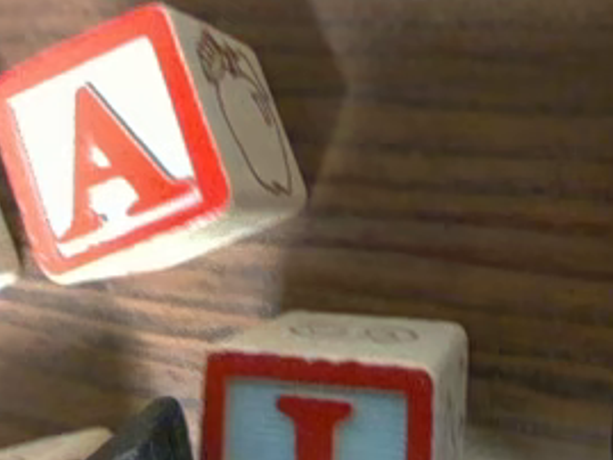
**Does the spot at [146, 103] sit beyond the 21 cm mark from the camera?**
No.

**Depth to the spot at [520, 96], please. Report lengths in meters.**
0.109 m.

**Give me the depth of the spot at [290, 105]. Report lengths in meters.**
0.121 m.

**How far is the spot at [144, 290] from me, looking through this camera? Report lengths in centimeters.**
13.1 cm.

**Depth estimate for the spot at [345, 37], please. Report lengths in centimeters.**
11.8 cm.

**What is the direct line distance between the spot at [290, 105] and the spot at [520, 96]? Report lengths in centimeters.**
3.7 cm.

